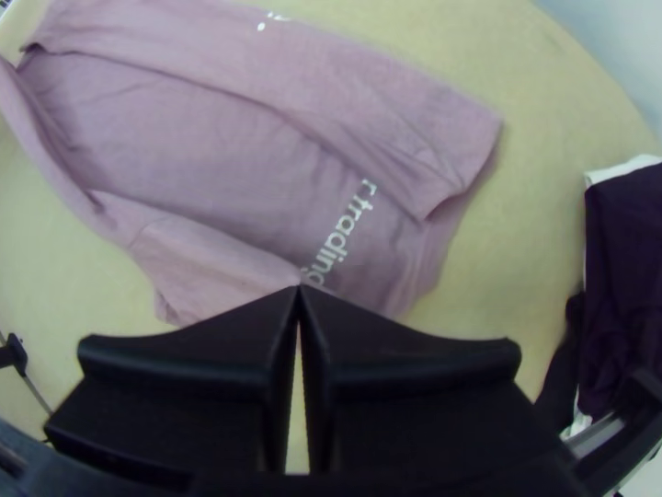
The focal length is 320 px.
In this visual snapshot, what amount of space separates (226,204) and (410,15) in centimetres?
24.1

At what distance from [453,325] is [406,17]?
0.272 meters

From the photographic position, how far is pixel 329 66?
0.746 feet

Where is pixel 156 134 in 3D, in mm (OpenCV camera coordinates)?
(-153, -98, 235)

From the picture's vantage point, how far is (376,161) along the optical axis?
0.227 metres

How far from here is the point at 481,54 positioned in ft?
0.745

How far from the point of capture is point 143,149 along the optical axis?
0.235 metres

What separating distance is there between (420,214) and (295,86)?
0.466 feet

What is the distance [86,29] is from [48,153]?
179mm

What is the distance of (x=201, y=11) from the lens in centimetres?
23.2

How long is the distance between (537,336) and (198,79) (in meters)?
0.380

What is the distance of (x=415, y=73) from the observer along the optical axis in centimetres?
22.7

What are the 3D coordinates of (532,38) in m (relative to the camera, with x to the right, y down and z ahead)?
(0.221, -0.208, 0.225)

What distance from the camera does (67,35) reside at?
0.236 metres

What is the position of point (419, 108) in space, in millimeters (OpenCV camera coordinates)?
(74, -110, 229)

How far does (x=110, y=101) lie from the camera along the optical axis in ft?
0.772

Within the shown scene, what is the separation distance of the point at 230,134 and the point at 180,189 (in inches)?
2.40

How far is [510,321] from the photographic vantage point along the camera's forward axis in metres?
0.231
